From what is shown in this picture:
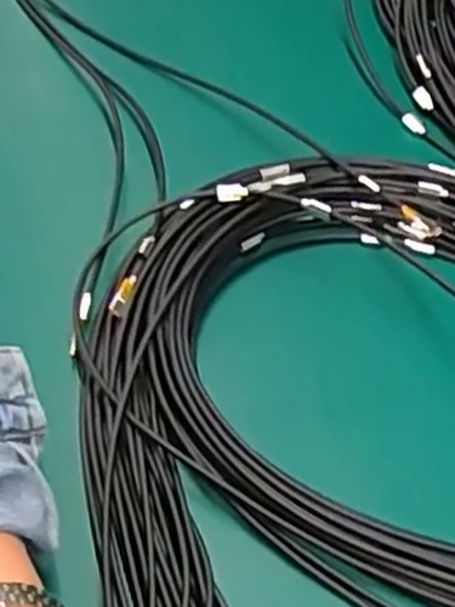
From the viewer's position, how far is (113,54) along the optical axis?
65.3 cm

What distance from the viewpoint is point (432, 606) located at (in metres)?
0.391

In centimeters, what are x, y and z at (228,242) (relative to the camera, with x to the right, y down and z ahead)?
(0.1, -3.3, 51.9)

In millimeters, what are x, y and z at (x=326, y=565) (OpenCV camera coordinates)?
(45, 118, 404)

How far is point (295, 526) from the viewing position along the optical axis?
0.413 m

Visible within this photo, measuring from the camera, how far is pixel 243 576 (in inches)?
15.91

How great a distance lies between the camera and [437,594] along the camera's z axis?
39.3 centimetres

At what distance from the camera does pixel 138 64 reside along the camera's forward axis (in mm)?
642

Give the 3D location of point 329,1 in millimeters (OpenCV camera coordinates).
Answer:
(76, -222, 715)

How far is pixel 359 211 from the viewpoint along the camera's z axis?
0.539m

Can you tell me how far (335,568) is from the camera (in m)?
0.402

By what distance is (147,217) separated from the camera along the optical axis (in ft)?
1.709
